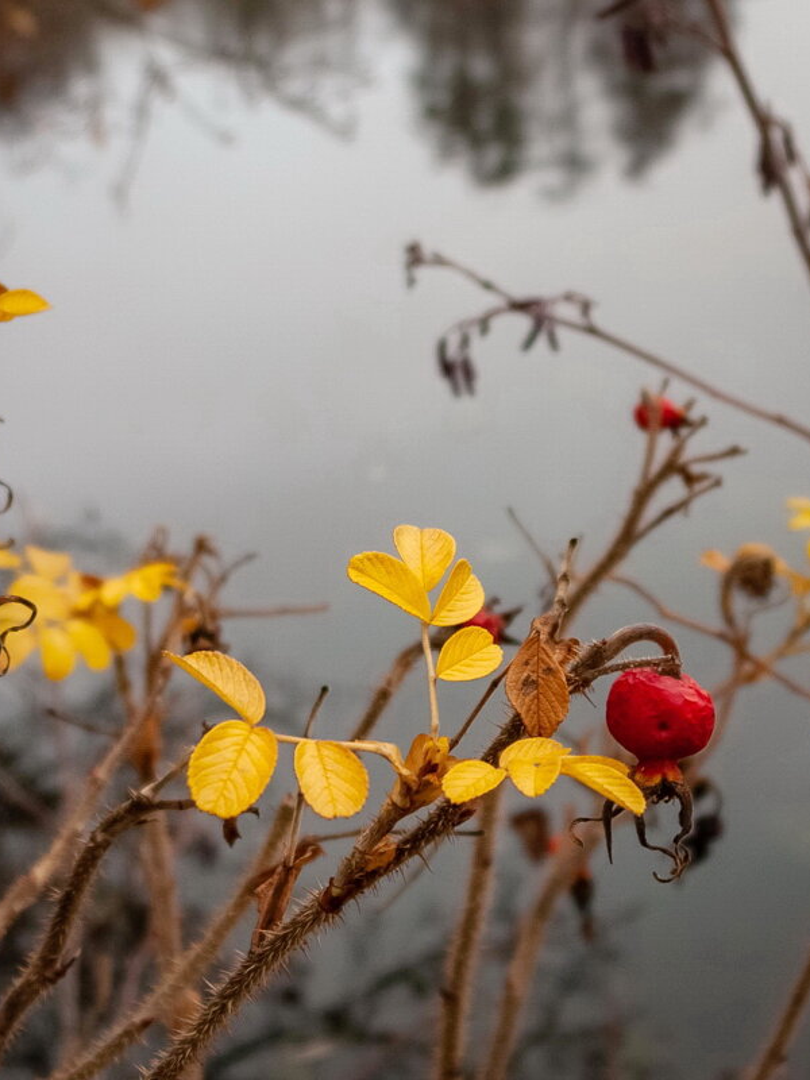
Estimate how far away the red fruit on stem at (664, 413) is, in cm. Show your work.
Edges: (632, 413), (688, 414)
Actual span ≈ 3.0 cm
Span in pixels = sqrt((688 - 632)^2 + (414 - 413)^2) = 56 px
Focal length ≈ 950 px
Distance = focal length * actual span / span in pixels = 950 * 3.0 / 56 = 50.9 cm
